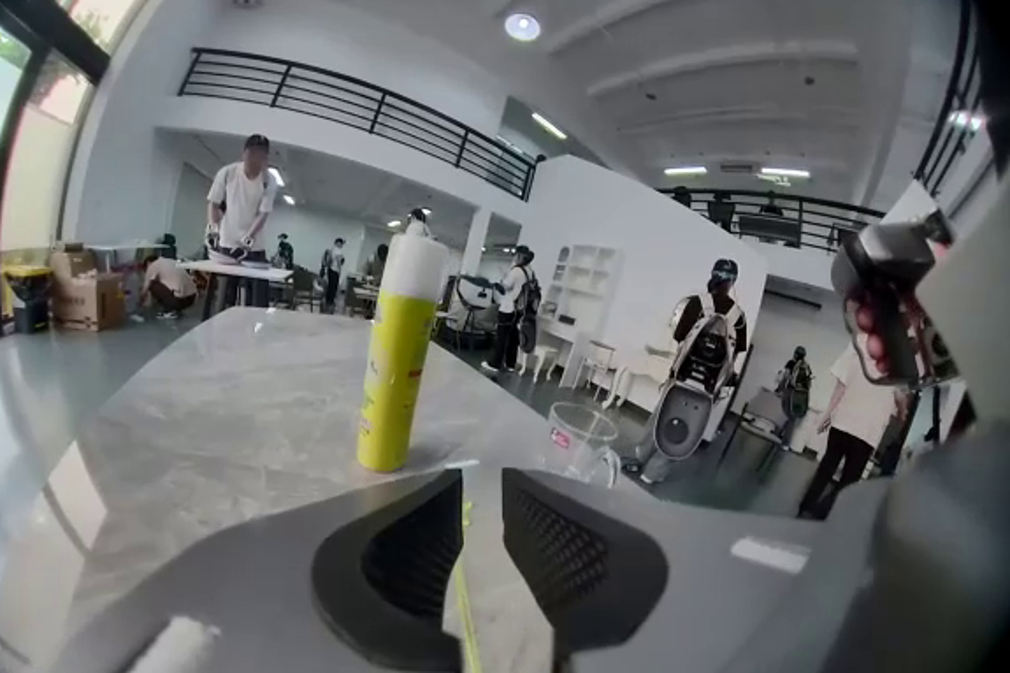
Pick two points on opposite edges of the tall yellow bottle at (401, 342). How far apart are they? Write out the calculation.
Physical span ≈ 5.2 cm
Edge pixels: (371, 335), (427, 348)
Apparent span = √((427 − 371)² + (348 − 335)²) = 57 px
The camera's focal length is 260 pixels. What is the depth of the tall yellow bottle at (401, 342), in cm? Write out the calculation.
Distance from the camera = focal length × physical span ÷ apparent span = 260 × 5.2 ÷ 57 = 23.7 cm
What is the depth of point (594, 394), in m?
3.23
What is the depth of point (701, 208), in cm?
380.9
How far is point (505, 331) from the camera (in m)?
3.18
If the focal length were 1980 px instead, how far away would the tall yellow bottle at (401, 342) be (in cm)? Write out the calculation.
Distance from the camera = focal length × physical span ÷ apparent span = 1980 × 5.2 ÷ 57 = 180.6 cm
